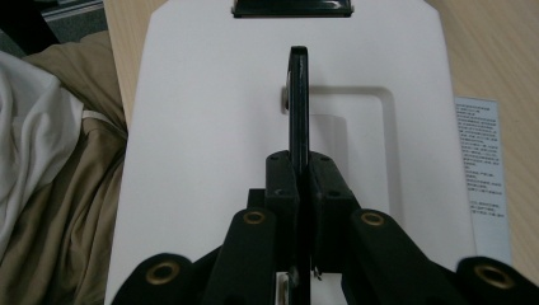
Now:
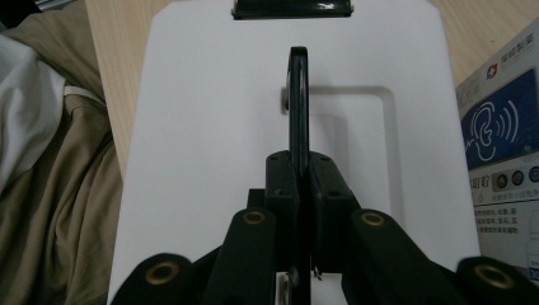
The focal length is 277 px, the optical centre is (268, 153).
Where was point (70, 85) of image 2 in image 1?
[87, 110]
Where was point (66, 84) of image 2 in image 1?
[84, 108]
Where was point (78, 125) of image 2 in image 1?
[94, 144]
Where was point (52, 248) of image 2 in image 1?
[67, 253]
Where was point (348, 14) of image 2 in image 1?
moved
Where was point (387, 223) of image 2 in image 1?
on the gripper
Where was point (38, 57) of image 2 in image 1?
[61, 84]
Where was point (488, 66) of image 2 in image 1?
hidden
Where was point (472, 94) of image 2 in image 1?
hidden
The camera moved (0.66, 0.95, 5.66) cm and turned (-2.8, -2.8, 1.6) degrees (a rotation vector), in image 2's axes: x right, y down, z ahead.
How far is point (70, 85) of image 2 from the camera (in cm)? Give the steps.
Match in image 1: (87, 110)
Lens distortion: small
Without the rotation = (87, 110) rotated by (2.8, 2.8, -1.6) degrees = (103, 102)
Disparity in x = 103 - 70 = 33 px
Pixels from centre = 103 - 268 = -165 px
Depth = (focal length * move right - pixels from centre * move ahead) / disparity = (277 * 0.66 - (-165) * 5.66) / 33 = (182.82 - (-933.9)) / 33 = 1116.72 / 33 = 33.8 cm
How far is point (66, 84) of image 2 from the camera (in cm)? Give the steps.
Match in image 1: (84, 108)
Lens distortion: small
Without the rotation = (84, 108) rotated by (2.8, 2.8, -1.6) degrees = (100, 100)
Disparity in x = 100 - 66 = 34 px
Pixels from centre = 100 - 268 = -168 px
Depth = (focal length * move right - pixels from centre * move ahead) / disparity = (277 * 0.66 - (-168) * 5.66) / 34 = (182.82 - (-950.88)) / 34 = 1133.7 / 34 = 33.3 cm
